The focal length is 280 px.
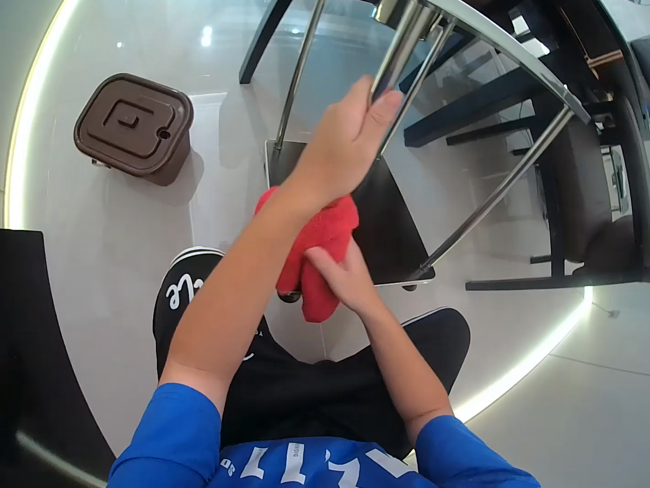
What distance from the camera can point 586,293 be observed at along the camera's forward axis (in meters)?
1.79

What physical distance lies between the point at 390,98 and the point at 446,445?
376 mm

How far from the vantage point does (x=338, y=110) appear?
0.710 ft

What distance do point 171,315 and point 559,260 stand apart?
88.7 centimetres

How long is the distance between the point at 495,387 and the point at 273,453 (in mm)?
1236

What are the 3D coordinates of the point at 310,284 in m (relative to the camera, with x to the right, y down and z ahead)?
(-0.019, 0.055, 0.373)

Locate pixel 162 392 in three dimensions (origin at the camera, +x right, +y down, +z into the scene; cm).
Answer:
(-16.0, 14.5, 21.3)

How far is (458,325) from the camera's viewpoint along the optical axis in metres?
0.51

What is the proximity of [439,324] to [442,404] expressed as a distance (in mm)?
187

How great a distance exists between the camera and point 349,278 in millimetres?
343

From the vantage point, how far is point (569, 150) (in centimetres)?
53.0

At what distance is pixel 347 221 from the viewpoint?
33.2cm

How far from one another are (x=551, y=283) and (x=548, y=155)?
377 mm

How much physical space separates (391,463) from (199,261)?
356 millimetres

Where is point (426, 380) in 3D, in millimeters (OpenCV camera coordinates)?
(149, 203, 361)

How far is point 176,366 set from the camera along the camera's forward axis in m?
0.23

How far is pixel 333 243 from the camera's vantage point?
0.33 meters

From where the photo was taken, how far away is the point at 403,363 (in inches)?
14.25
